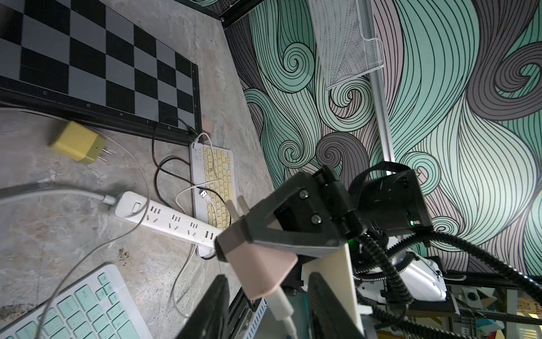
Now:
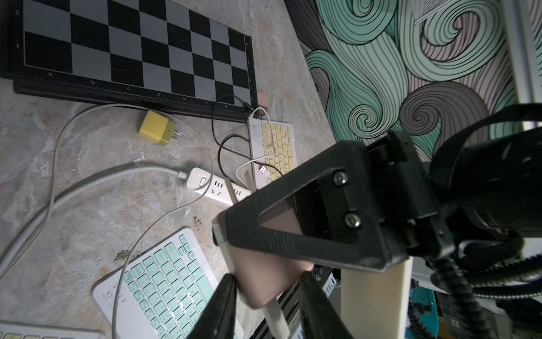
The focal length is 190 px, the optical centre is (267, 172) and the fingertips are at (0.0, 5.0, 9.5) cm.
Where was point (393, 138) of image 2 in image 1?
[326, 169]
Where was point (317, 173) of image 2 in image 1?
[291, 191]
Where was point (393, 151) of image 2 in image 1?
[326, 177]
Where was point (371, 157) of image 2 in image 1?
[316, 181]
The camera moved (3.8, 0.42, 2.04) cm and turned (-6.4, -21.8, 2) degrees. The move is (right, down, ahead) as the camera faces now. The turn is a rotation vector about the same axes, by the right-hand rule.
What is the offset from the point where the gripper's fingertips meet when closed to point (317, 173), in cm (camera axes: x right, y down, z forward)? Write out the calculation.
Same point in image 1: (291, 191)
Lens distortion: small
Corrected for the turn = (291, 191) rotated by (6.4, 21.8, -2) degrees = (372, 168)
Parallax in x = 372 - 317 = 55 px
Pixels from centre = 372 - 267 = 105 px
Depth = (focal length * move right - pixels from centre * move ahead) / parallax = (190 * 3.8 - 105 * 2.04) / 55 = (722 - 214.2) / 55 = 507.8 / 55 = 9.2 cm
Right of the camera = (x - centre x) * depth / focal length = (317 - 267) * 9.2 / 190 = 2.4 cm
Down from the camera = (y - centre y) * depth / focal length = (173 - 172) * 9.2 / 190 = 0.0 cm
From the fingertips = (right, down, depth) - fingertips = (2.4, 0.0, 9.2) - (0.0, 5.0, 9.5) = (2.4, -5.0, -0.3) cm
Is that point where the fingertips would close? no
